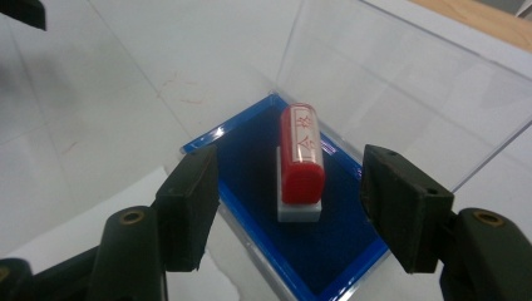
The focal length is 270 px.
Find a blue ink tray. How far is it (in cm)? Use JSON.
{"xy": [321, 253], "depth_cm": 14.6}
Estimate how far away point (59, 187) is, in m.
0.195
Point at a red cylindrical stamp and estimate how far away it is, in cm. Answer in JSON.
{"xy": [301, 157], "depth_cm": 12.1}
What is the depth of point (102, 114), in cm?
23.4
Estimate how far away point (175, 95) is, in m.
0.243
